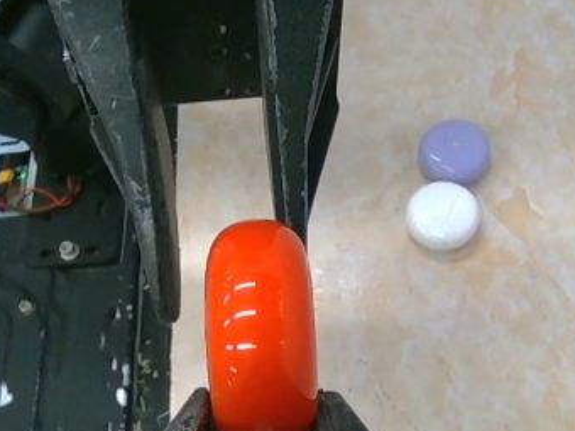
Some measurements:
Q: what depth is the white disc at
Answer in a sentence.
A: It's about 43.7 cm away.
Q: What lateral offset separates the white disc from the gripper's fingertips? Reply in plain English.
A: 10.6 cm to the right to line up with the white disc.
